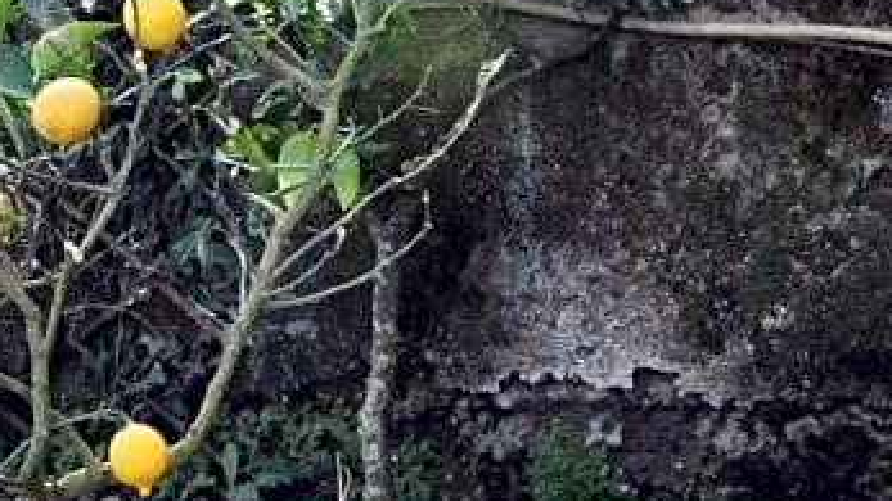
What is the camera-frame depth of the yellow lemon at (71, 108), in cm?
401.2
